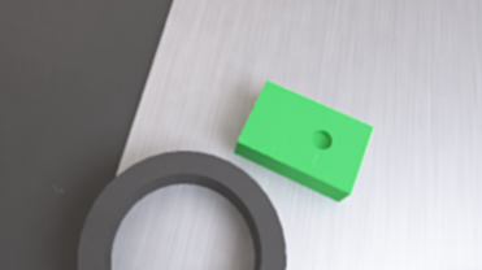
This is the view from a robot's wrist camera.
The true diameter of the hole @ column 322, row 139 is 1.2 centimetres.
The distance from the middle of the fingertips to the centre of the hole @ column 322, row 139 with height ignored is 10.7 centimetres.
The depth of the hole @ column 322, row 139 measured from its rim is 0.6 centimetres.
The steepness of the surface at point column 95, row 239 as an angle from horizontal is 0 deg.
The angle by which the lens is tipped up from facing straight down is 21 deg.
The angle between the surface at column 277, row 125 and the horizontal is 0 deg.
